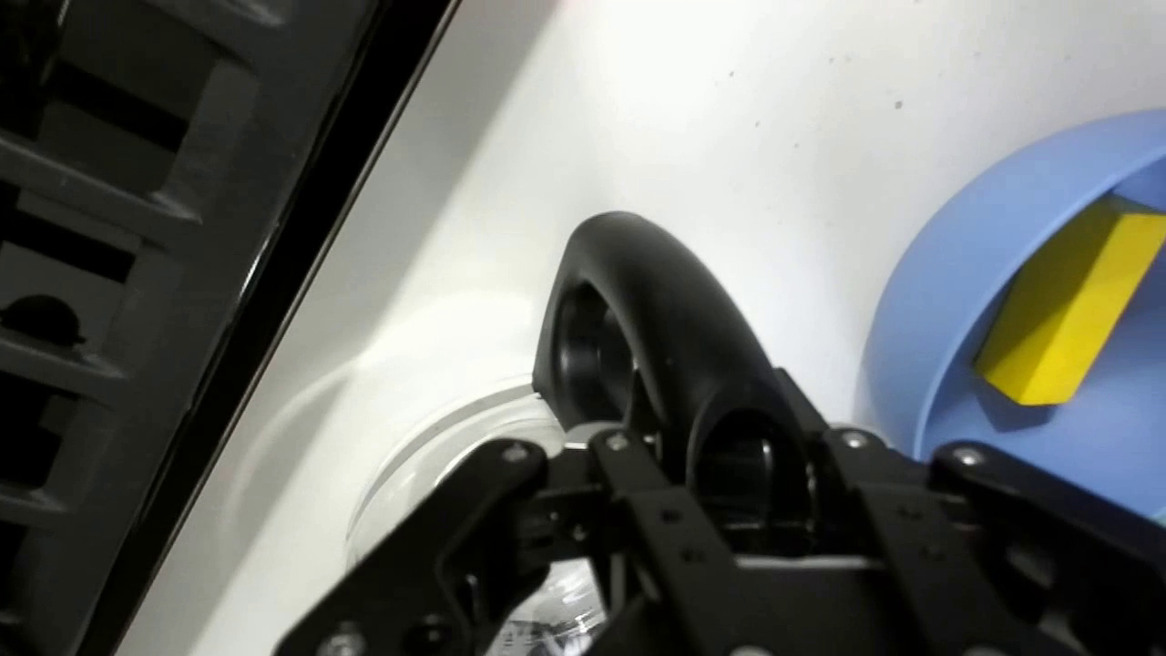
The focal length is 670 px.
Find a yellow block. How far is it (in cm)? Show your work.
Location: (1066, 311)
Opposite edges: (1007, 397), (1125, 199)
Size in the image = sqrt((1125 - 1007)^2 + (397 - 199)^2) = 230 px
Physical size: about 8.3 cm
Distance from the camera = focal length * physical size / size in the image = 670 * 8.3 / 230 = 24.2 cm
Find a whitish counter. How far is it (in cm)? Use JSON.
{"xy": [774, 137], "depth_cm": 21.9}
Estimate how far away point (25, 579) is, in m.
0.20
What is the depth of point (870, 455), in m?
0.12
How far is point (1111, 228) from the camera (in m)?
0.23
